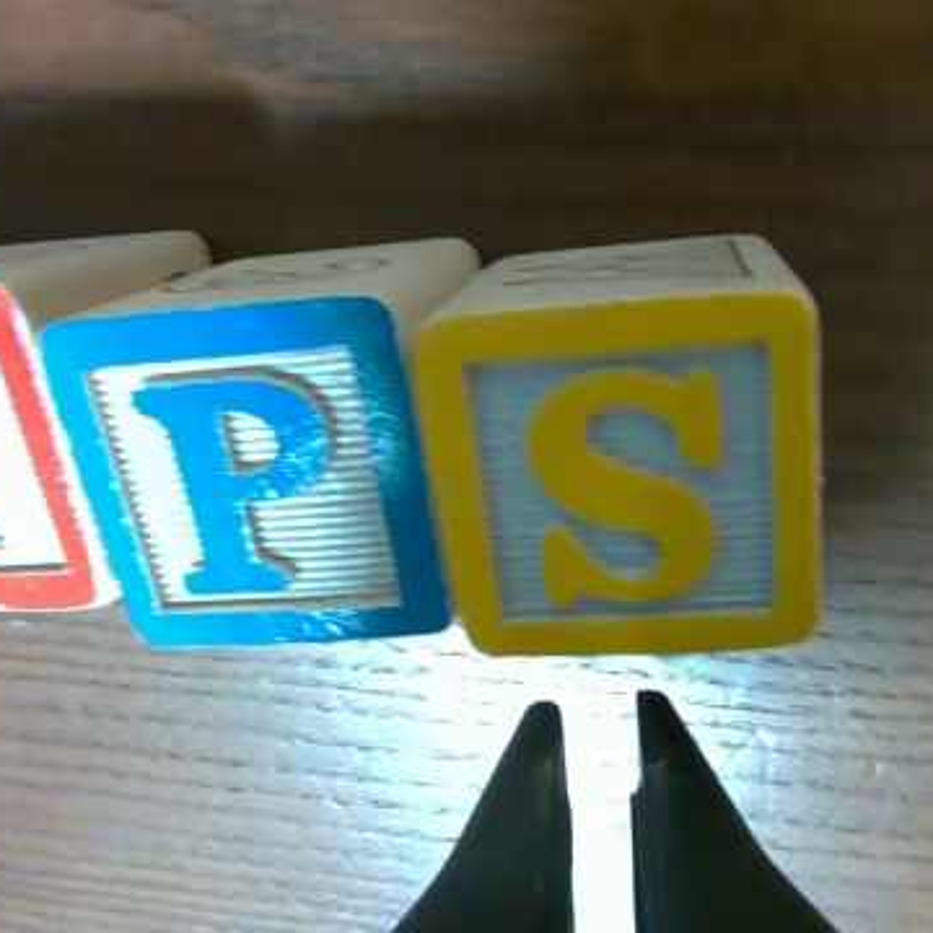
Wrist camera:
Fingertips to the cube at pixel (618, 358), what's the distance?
about 2.1 inches
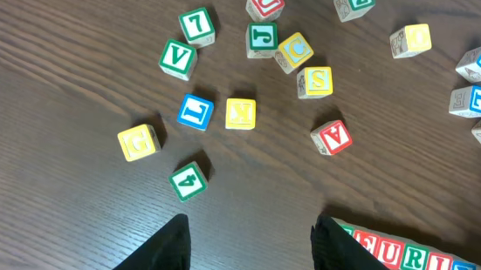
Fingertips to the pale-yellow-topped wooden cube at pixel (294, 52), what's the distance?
about 9.6 inches
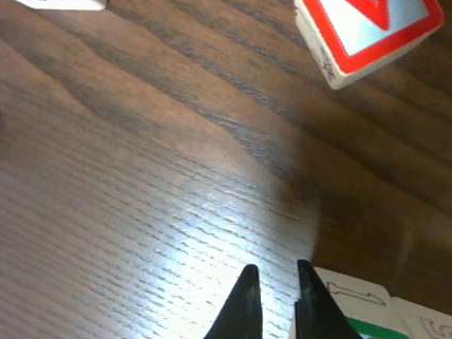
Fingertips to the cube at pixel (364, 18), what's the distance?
about 3.1 inches
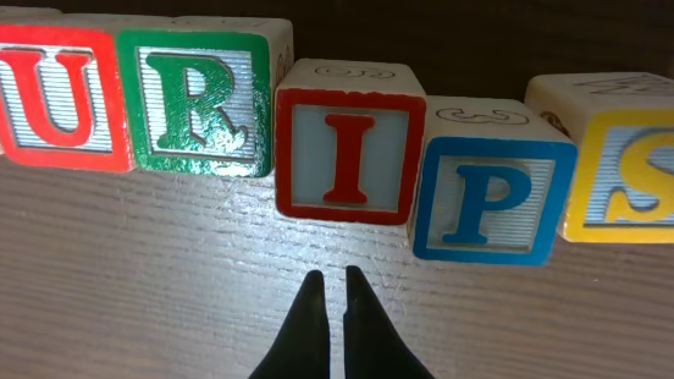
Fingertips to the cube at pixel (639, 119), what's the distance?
about 3.0 inches
